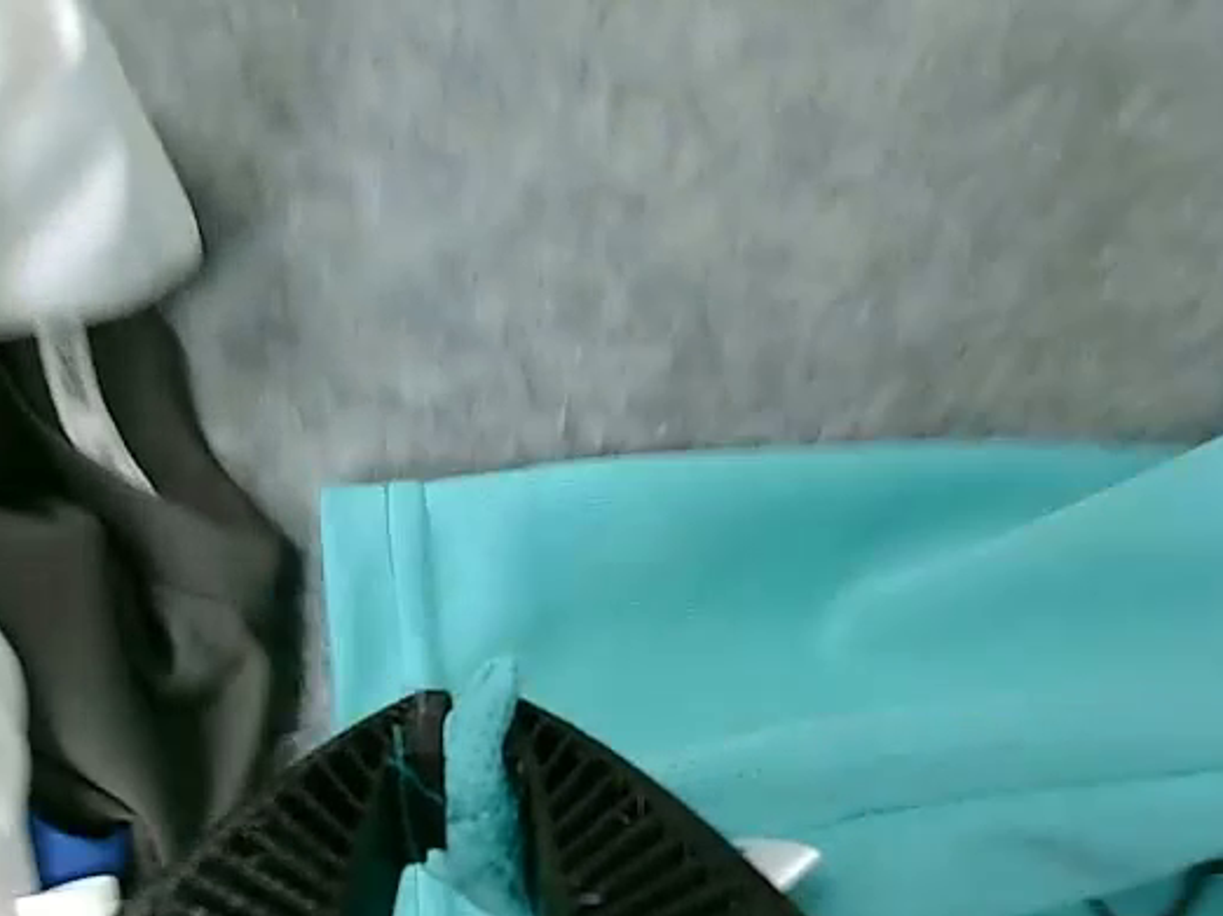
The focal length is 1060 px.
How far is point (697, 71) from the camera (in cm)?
21.6
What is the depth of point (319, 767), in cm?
11.4
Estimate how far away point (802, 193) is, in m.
0.213
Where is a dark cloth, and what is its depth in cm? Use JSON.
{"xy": [148, 614], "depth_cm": 22.0}
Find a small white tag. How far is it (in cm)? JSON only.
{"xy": [64, 352], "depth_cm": 22.2}
